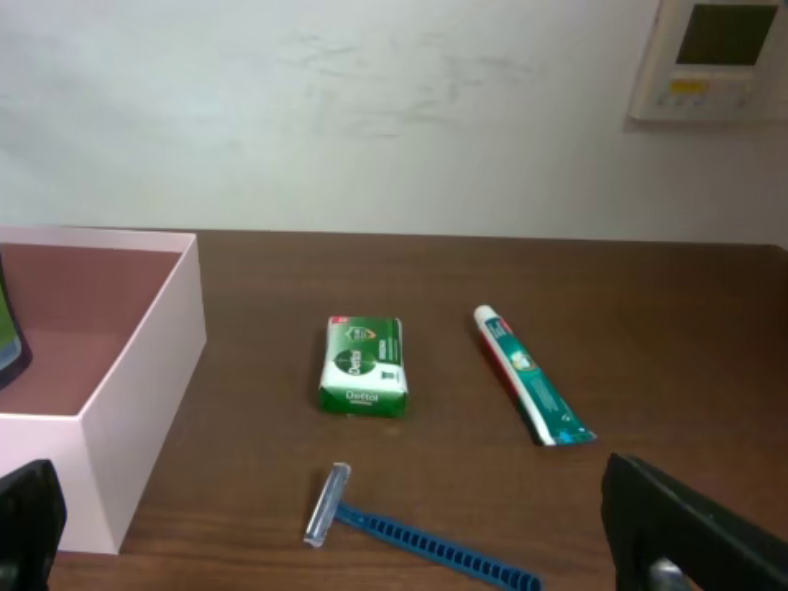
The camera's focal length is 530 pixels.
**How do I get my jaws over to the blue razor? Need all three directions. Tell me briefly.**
The blue razor is 45 mm to the right, 154 mm down and 122 mm forward.

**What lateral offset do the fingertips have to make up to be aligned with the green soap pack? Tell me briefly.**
Roughly 26 mm to the right for the green soap pack.

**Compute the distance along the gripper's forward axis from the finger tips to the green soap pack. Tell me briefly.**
220 mm from the fingertips.

